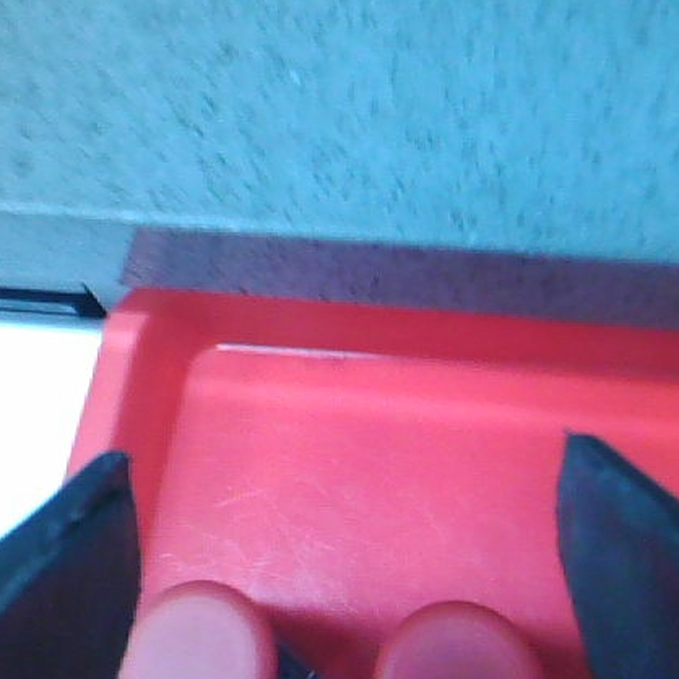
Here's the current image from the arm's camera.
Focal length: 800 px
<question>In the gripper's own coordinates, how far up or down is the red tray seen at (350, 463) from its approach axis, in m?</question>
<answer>down by 0.087</answer>
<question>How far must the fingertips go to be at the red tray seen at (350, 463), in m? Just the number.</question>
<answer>0.170</answer>
